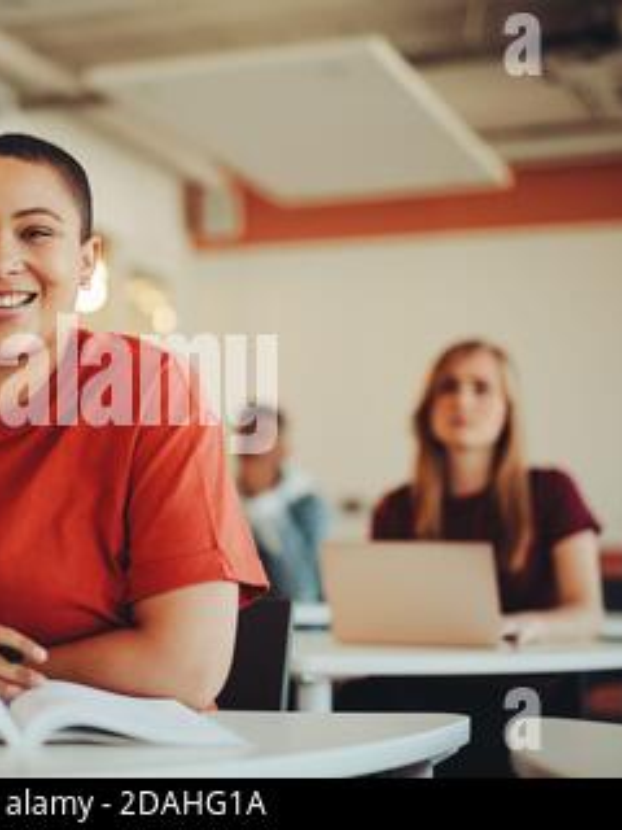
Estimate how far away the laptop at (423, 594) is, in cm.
259.0
